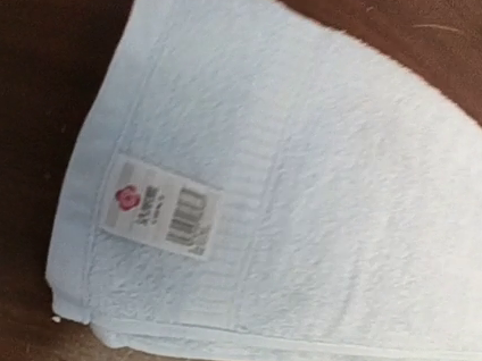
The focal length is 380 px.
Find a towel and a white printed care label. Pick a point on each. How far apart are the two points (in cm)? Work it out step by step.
Towel: pixel (280, 201), depth ≈ 17.0 cm
White printed care label: pixel (154, 207), depth ≈ 15.1 cm
Difference across the image ≈ 5.3 cm
Depth difference = 17.0 - 15.1 = 1.9 cm
Total distance = sqrt(difference across the image^2 + depth difference^2) = sqrt(5.3^2 + 1.9^2) = 5.6 cm
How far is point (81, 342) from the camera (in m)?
0.15
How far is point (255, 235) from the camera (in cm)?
16.8
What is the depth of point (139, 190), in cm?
14.7
